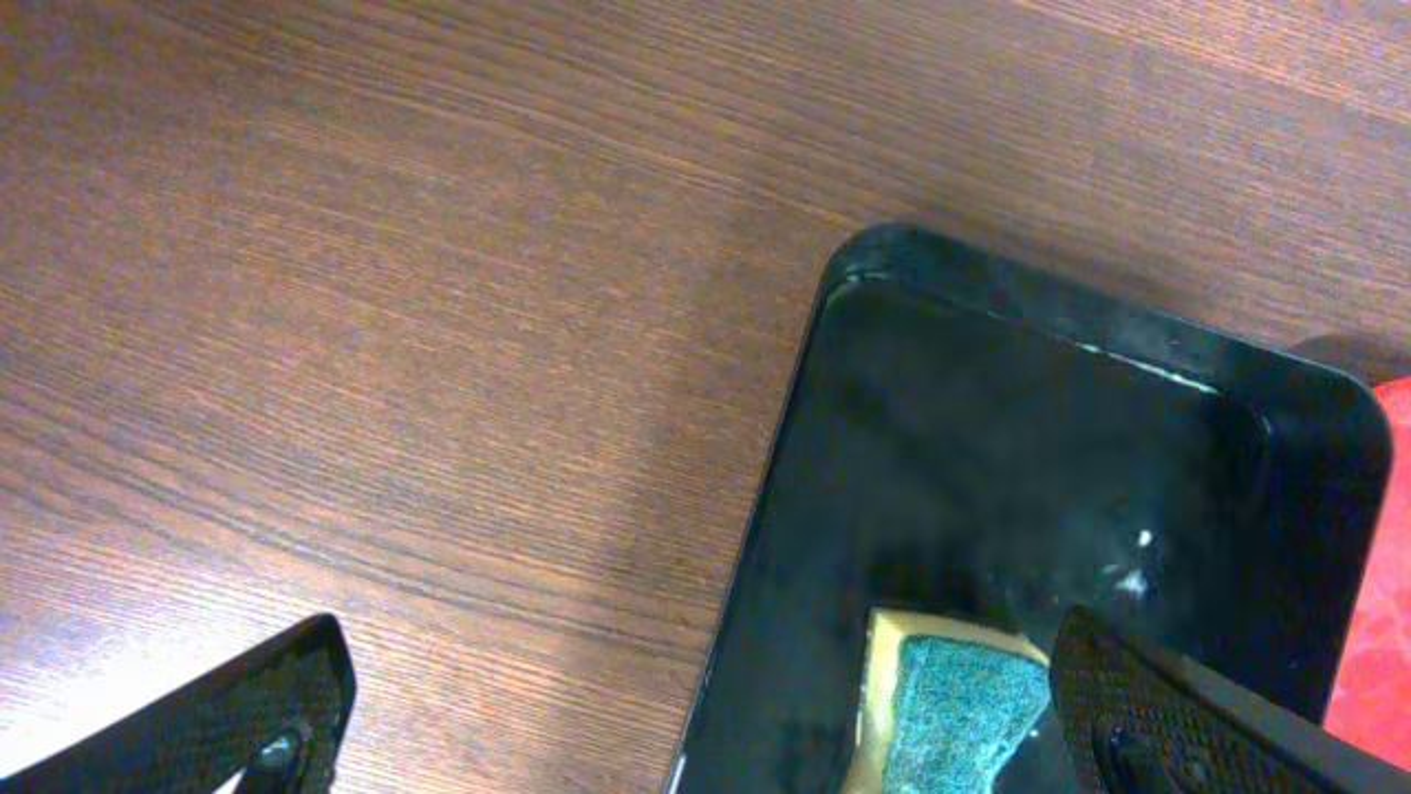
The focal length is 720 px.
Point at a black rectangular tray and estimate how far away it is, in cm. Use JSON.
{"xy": [1059, 442], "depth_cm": 25.6}
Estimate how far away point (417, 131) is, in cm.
25.2
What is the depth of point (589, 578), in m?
0.247
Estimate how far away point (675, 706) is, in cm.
24.6
